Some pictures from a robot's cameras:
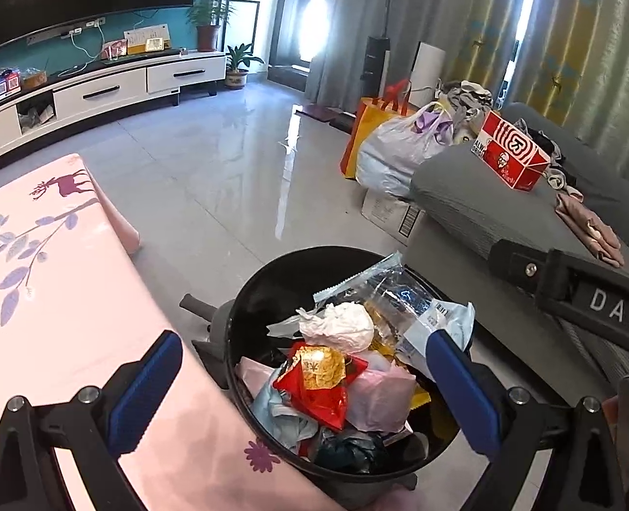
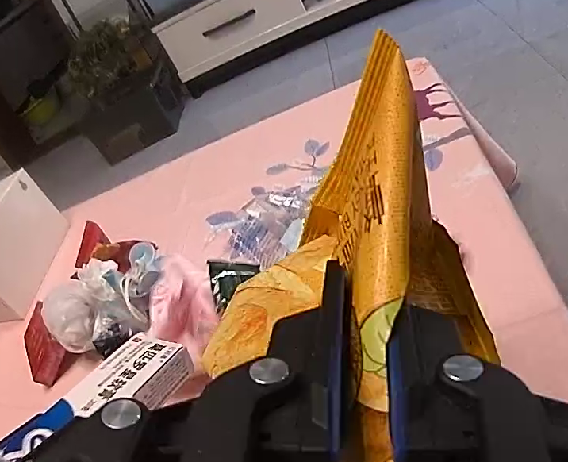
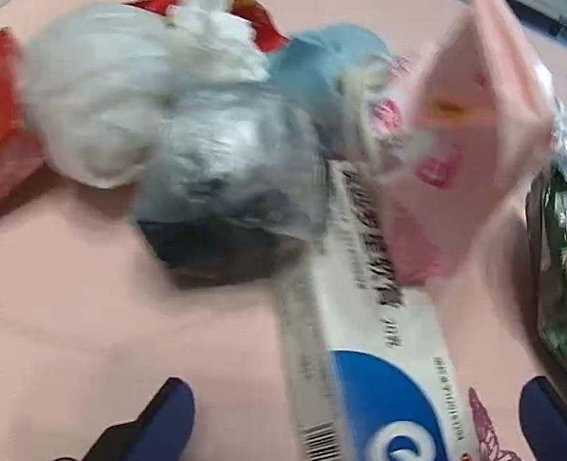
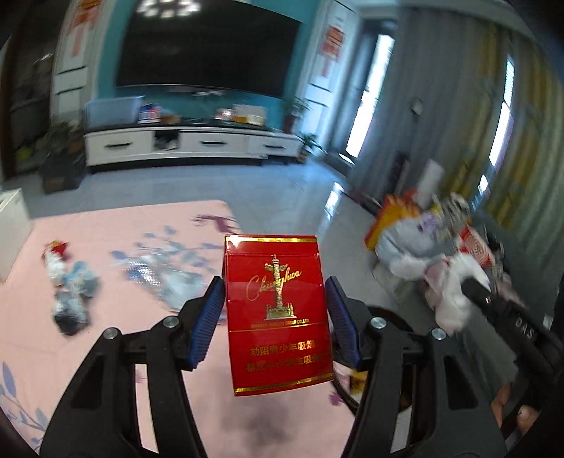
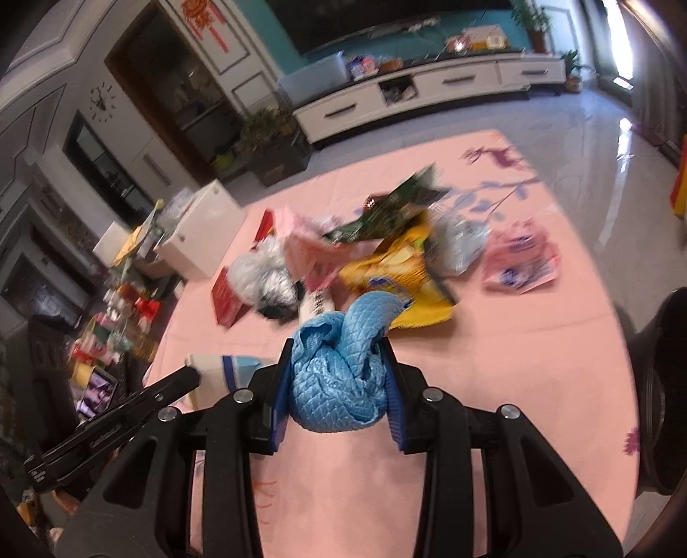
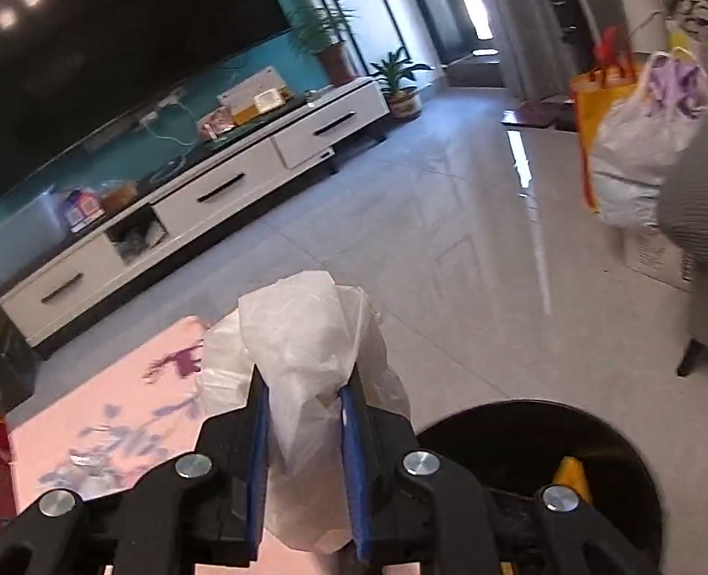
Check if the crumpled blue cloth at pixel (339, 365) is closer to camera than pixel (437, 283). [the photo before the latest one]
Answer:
yes
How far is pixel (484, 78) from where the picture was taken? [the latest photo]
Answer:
approximately 236.0 cm
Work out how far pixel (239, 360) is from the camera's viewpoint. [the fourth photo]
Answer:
approximately 8.9 cm
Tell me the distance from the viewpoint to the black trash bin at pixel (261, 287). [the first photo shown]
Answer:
approximately 26.7 cm
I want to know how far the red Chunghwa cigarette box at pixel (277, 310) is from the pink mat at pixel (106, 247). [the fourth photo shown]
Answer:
approximately 41.2 cm
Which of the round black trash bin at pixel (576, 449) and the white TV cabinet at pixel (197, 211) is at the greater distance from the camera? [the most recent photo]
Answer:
the white TV cabinet
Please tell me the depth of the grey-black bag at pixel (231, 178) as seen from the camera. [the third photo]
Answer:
approximately 12.2 cm
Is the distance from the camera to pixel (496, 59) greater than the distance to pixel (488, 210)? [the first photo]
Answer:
yes
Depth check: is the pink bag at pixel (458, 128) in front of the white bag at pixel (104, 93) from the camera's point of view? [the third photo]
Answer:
yes
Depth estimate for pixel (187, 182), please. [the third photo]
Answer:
approximately 12.0 cm
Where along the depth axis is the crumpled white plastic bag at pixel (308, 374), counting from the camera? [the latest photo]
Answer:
approximately 10.5 cm
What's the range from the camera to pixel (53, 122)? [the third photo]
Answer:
approximately 13.1 cm
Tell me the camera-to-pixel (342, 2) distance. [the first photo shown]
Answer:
approximately 147.0 cm
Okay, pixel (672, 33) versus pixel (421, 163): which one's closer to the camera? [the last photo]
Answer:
pixel (672, 33)
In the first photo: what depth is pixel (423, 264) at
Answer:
approximately 74.4 cm
